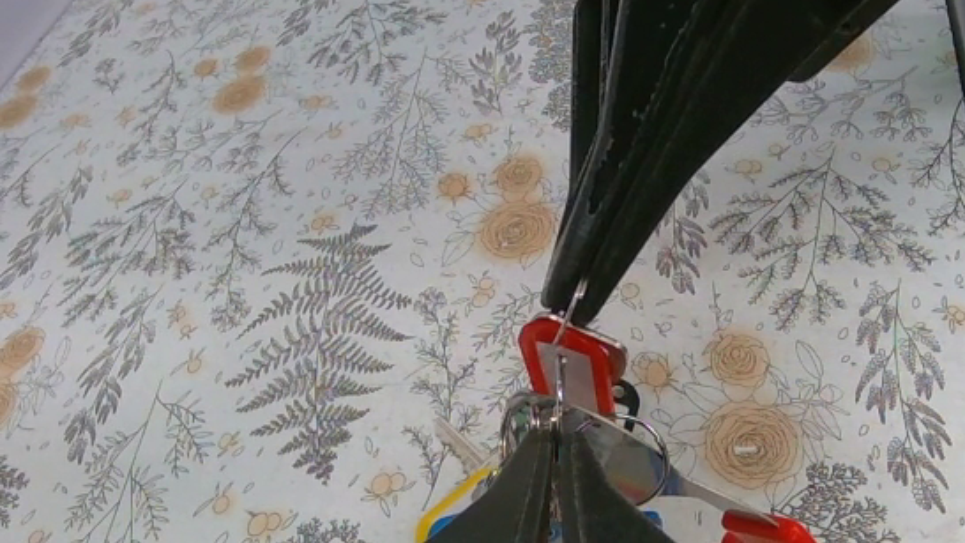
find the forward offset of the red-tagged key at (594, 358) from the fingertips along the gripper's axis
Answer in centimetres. 1.6 centimetres
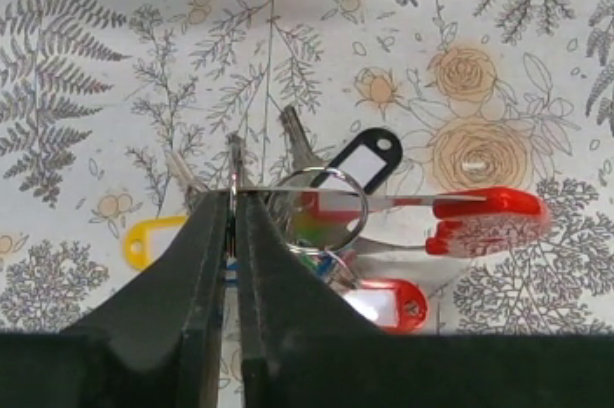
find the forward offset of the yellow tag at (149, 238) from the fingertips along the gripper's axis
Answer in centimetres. 7.0 centimetres
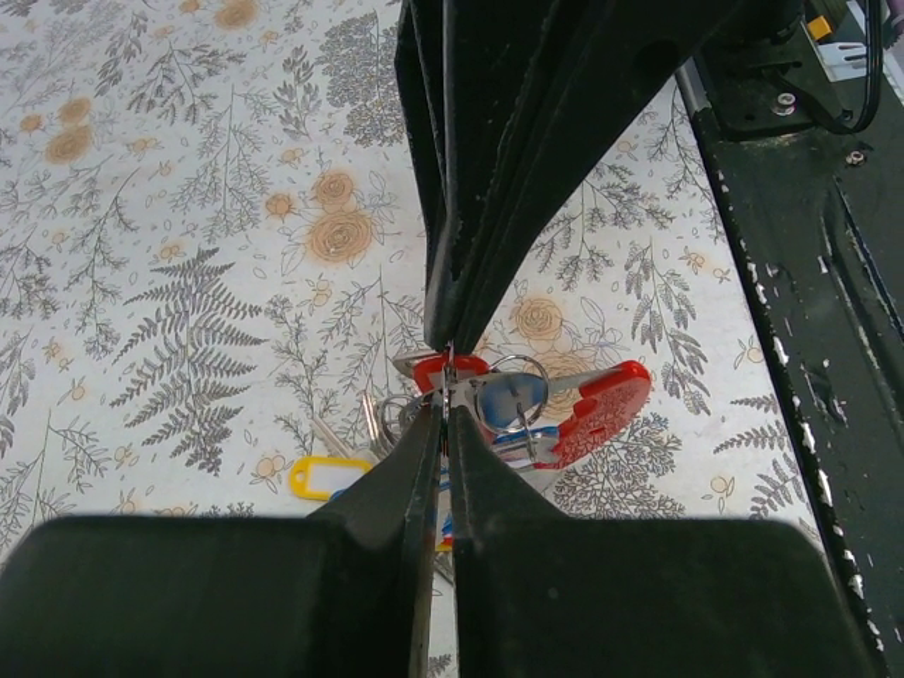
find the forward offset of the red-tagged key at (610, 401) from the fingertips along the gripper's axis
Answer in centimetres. 1.7 centimetres
